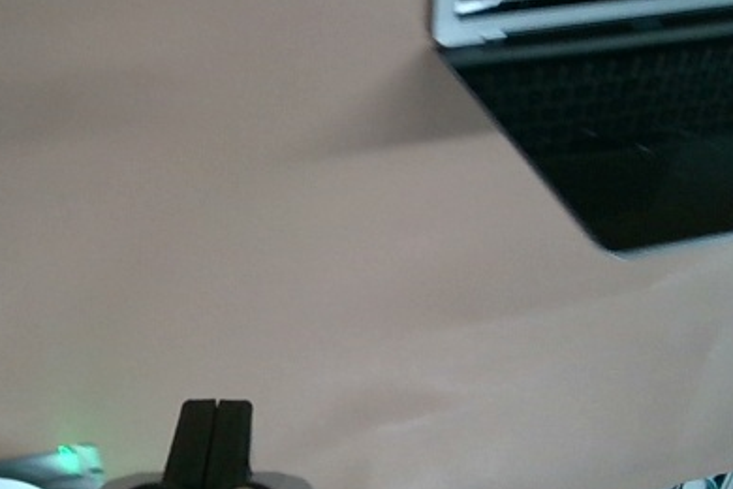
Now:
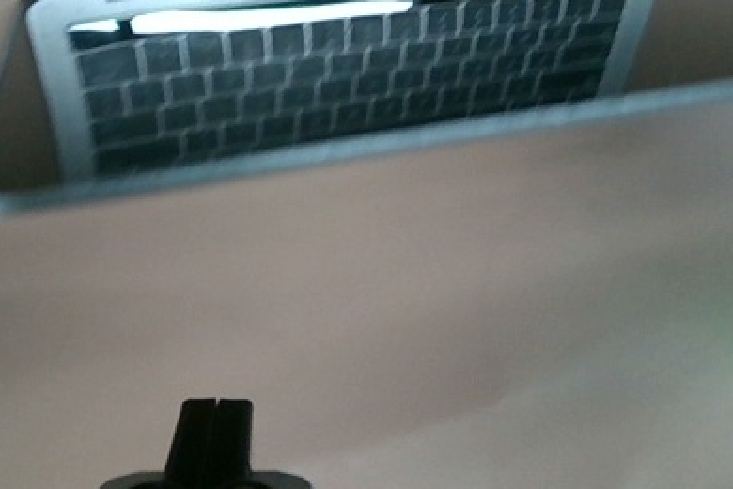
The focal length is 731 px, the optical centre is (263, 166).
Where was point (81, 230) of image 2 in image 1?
[431, 178]
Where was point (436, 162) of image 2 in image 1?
hidden
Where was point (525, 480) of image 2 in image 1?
[653, 335]
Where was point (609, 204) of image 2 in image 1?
out of view
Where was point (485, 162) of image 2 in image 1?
hidden
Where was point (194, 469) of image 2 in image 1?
on the gripper
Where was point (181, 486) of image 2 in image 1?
on the gripper
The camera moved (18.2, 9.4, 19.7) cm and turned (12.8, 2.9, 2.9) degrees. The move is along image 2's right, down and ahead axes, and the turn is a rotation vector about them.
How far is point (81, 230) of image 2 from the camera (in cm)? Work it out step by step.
In image 1: (431, 178)
Lens distortion: small
With the camera's turn undone = (431, 178) rotated by (-12.8, -2.9, -2.9) degrees = (401, 336)
Shift in x = 401 − 81 = 320 px
Pixels from centre = 401 − 263 = 138 px
Depth = (focal length × move right − pixels from centre × move ahead) / shift = (731 × 18.2 − 138 × 19.7) / 320 = (13304.2 − 2718.6) / 320 = 10585.6 / 320 = 33.1 cm
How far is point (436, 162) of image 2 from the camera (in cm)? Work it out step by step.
In image 1: hidden, so can't triangulate
Depth ≈ 36.7 cm
